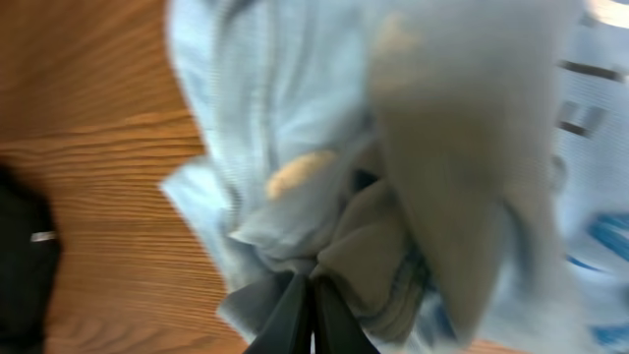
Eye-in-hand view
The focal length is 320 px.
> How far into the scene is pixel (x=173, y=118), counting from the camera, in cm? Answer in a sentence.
The camera is separated from pixel (x=173, y=118) by 20.5 cm.
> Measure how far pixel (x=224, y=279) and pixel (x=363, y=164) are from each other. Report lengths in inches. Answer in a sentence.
Pixel (x=224, y=279) and pixel (x=363, y=164) sit about 5.3 in from each other.
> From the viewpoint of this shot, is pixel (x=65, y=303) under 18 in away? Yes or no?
yes
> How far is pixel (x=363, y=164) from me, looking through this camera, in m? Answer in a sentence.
Pixel (x=363, y=164) is at a depth of 0.142 m.
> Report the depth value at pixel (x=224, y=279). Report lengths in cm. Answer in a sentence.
The depth of pixel (x=224, y=279) is 21.6 cm.
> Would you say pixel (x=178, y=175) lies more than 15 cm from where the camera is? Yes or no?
yes
